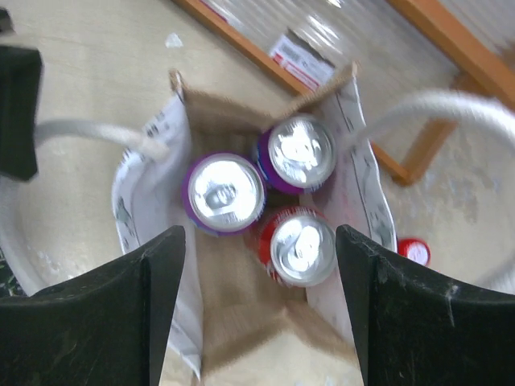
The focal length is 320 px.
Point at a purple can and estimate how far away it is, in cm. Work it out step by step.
Position in the image: (222, 192)
Opposite edges: (182, 194), (265, 194)
Apparent span = 265 - 182 = 83 px
Real span ≈ 6.0 cm
Depth = focal length * real span / apparent span = 320 * 6.0 / 83 = 23.1 cm
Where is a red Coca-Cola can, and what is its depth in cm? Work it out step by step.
Position in the image: (292, 239)
Opposite edges: (272, 212), (321, 280)
Apparent span = sqrt((321 - 272)^2 + (280 - 212)^2) = 84 px
Real span ≈ 6.6 cm
Depth = focal length * real span / apparent span = 320 * 6.6 / 84 = 25.1 cm
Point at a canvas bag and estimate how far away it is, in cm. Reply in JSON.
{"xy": [245, 310], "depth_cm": 27.8}
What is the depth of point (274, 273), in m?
0.245
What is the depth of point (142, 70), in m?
0.327
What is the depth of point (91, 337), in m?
0.068
